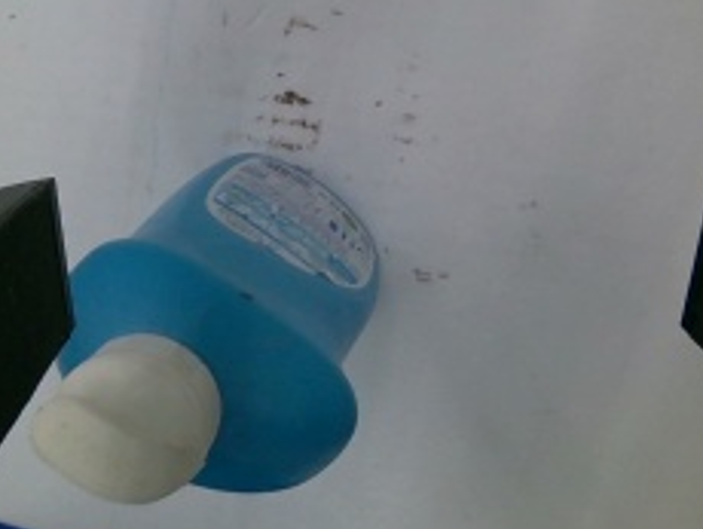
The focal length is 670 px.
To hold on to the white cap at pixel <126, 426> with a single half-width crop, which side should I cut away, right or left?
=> right
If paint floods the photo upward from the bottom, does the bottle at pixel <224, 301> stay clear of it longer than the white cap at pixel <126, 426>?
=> yes
